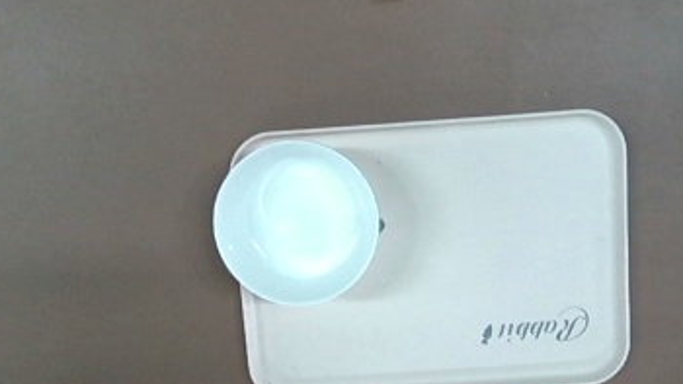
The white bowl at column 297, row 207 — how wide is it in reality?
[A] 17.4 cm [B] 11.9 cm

B

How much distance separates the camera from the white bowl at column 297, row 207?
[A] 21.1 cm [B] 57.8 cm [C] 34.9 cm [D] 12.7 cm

B

